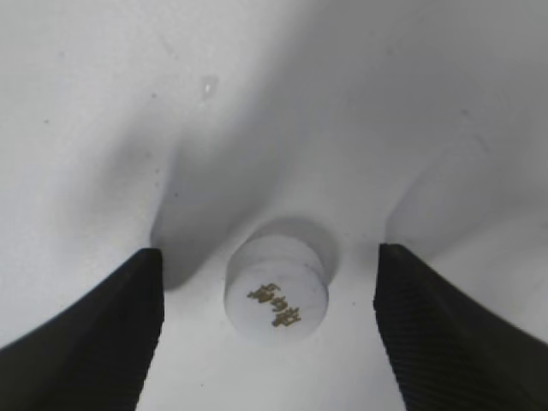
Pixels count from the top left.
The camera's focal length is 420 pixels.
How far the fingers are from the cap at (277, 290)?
1.5 centimetres.
